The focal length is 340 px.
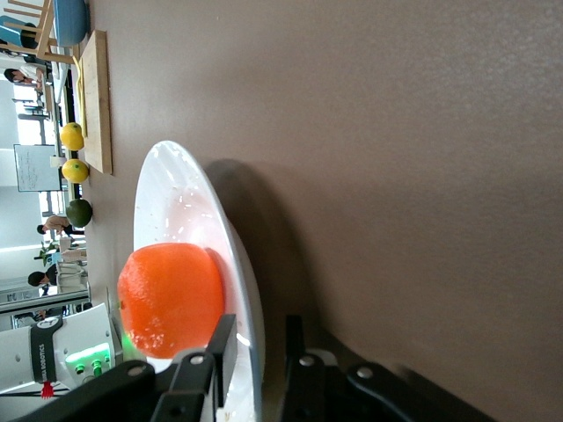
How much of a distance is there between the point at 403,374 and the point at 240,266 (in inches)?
2.84

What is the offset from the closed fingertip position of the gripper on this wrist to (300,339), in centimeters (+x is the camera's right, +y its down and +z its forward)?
(1.7, -0.9, -3.0)

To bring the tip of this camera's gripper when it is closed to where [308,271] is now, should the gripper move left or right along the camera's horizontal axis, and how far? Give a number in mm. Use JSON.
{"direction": "right", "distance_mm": 22}

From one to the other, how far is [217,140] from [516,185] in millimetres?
181

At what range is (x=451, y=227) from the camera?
99 mm

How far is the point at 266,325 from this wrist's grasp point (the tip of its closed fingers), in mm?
27

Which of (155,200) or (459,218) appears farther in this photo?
(155,200)

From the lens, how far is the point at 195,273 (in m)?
0.197

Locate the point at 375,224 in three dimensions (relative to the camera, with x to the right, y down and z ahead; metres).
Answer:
(0.033, 0.004, 0.123)

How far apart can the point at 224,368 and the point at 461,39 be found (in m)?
0.137

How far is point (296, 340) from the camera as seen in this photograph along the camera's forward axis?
134 millimetres

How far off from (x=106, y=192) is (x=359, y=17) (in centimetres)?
70.9

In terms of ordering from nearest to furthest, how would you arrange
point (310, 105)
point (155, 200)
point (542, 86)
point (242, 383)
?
point (542, 86) < point (310, 105) < point (242, 383) < point (155, 200)

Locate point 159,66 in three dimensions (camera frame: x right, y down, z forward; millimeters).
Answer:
(-120, -141, 327)

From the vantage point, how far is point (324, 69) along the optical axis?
0.139 meters

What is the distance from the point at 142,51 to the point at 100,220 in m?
0.587

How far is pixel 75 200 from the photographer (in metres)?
0.979

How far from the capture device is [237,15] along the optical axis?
194mm

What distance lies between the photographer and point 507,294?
8.8cm

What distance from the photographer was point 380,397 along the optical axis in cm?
9.8

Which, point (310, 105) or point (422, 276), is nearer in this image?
point (422, 276)

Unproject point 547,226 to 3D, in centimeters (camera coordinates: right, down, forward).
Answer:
(6.3, 0.3, 8.0)

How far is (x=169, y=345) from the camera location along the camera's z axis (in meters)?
0.187

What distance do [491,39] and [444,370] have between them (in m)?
0.095

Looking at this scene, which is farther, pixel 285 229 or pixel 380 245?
pixel 285 229

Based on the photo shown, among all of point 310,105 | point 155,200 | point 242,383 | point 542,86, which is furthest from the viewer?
point 155,200

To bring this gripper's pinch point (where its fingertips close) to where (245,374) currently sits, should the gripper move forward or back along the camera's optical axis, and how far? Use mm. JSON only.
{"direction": "forward", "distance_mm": 31}
